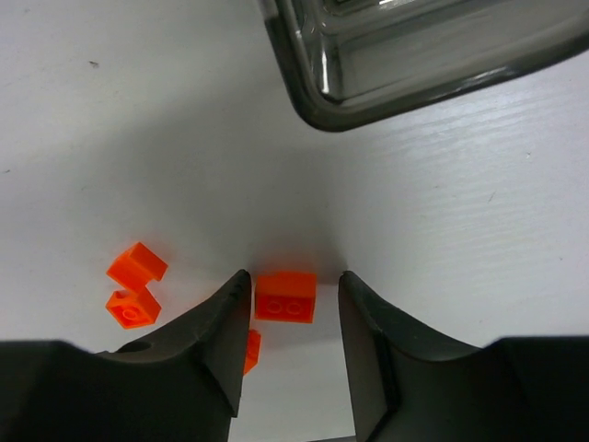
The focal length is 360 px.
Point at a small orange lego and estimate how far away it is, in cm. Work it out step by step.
Position in the image: (285, 294)
Opposite edges: (255, 294), (315, 298)
Apparent size = sqrt((315 - 255)**2 + (298 - 294)**2) = 60 px
Actual size ~ 2.4 cm
Depth = focal length * actual size / apparent size = 360 * 2.4 / 60 = 14.4 cm
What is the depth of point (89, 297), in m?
0.161
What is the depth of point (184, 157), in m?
0.121
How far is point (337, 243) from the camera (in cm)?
13.9
